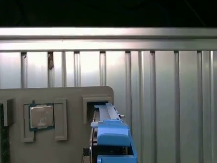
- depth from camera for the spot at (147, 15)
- roughly 117.2 centimetres
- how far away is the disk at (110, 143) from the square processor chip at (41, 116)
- roughly 18.2 centimetres
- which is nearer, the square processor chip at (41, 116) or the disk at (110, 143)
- the disk
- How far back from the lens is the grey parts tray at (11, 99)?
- roughly 26.4 centimetres
